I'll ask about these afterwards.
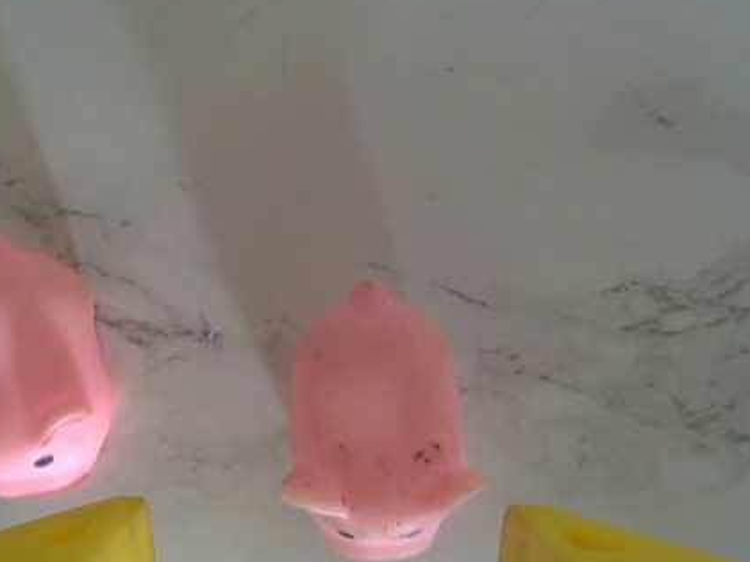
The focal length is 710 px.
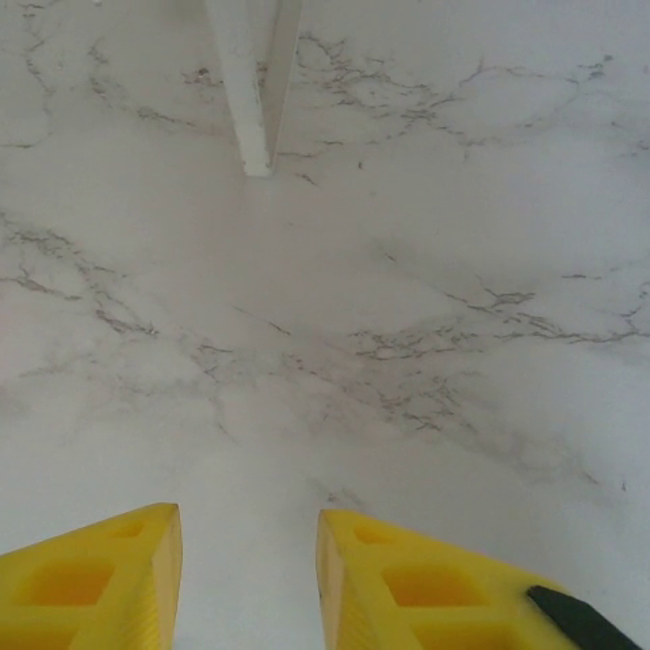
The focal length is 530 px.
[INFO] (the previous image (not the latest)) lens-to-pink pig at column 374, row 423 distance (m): 0.115
